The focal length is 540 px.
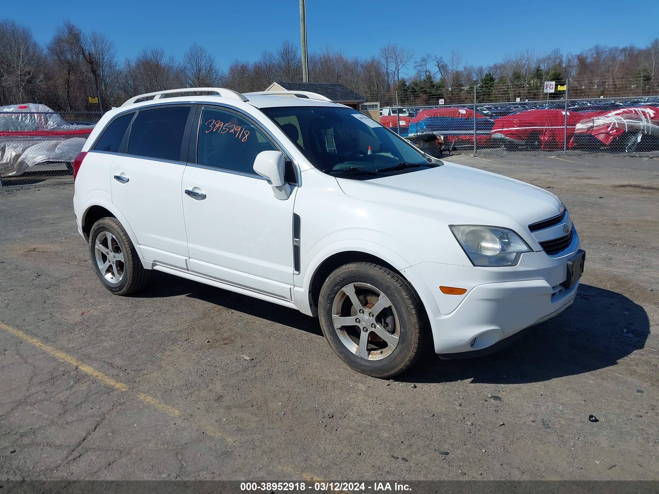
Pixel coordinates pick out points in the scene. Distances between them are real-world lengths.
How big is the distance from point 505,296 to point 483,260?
250 millimetres

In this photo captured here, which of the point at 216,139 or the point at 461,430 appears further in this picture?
the point at 216,139

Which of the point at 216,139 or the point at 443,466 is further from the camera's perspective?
the point at 216,139

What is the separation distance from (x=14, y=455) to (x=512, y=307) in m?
2.91

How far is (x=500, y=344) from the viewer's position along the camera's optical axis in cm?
334

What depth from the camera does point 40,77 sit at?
41.3m

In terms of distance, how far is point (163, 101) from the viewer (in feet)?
15.9

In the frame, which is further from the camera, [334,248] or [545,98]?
[545,98]

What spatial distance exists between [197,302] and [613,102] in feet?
89.1

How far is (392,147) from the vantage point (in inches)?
182

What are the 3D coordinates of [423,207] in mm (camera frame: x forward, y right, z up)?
(3371, 587, 246)

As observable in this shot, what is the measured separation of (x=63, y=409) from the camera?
10.9ft

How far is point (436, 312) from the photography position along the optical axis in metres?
3.25

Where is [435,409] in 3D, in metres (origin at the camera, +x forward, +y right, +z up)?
(3.28, 0.65, -1.00)

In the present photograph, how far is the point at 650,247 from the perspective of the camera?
6.53 metres

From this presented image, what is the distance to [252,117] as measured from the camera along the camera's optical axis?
162 inches

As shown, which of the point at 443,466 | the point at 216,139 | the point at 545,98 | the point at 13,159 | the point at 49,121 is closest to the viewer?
the point at 443,466

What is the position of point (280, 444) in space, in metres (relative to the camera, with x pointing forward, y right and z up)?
(2.97, -0.27, -1.09)

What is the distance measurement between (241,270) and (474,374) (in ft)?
6.15

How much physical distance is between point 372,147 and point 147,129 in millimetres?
2069

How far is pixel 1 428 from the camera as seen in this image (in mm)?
3135

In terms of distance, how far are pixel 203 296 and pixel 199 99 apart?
1923 mm

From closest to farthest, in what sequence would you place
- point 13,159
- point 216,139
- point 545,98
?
1. point 216,139
2. point 13,159
3. point 545,98
